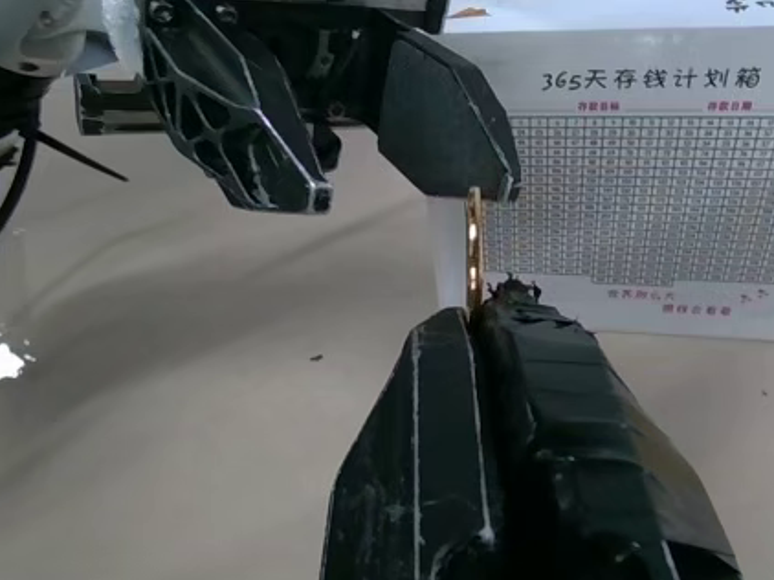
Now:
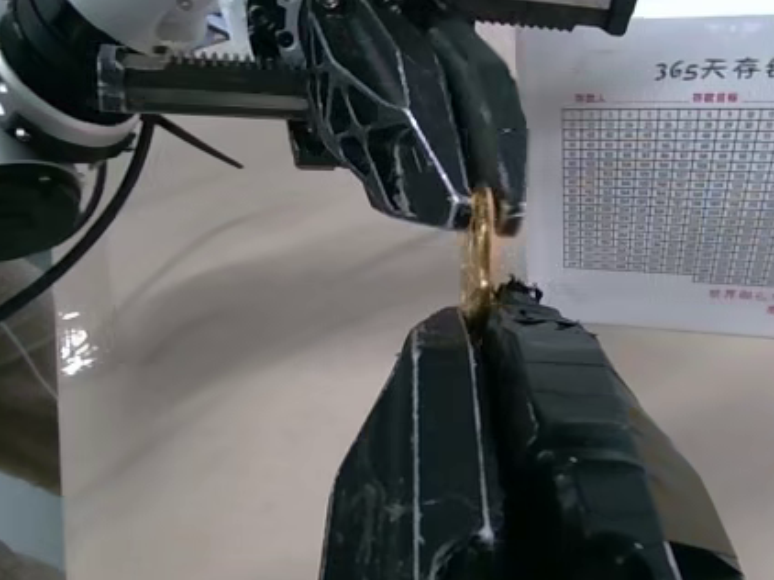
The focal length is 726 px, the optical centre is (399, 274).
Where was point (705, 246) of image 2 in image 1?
[600, 249]
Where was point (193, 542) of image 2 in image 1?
[100, 550]
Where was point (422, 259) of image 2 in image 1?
[339, 266]
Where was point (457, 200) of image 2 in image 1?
moved
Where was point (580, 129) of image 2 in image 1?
hidden
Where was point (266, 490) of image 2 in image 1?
[176, 496]
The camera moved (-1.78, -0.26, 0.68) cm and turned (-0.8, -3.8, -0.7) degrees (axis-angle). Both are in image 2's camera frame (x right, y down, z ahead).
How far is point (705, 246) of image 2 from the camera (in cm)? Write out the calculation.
Match in image 1: (600, 249)
Lens distortion: small
With the camera's turn undone = (600, 249) rotated by (0.8, 3.8, 0.7) degrees = (653, 241)
Parallax in x = 653 - 705 = -52 px
Pixels from centre = 653 - 399 = 254 px
Depth = (focal length × move right - pixels from centre × move ahead) / parallax = (726 × (-1.78) - 254 × 0.68) / (-52) = (-1292.28 - 172.72) / (-52) = -1465 / (-52) = 28.2 cm
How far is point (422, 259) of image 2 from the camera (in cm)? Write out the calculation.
Match in image 1: (339, 266)
Lens distortion: small
With the camera's turn undone = (339, 266) rotated by (0.8, 3.8, 0.7) degrees = (387, 255)
Parallax in x = 387 - 422 = -35 px
Pixels from centre = 387 - 399 = -12 px
Depth = (focal length × move right - pixels from centre × move ahead) / parallax = (726 × (-1.78) - (-12) × 0.68) / (-35) = (-1292.28 - (-8.16)) / (-35) = -1284.12 / (-35) = 36.7 cm
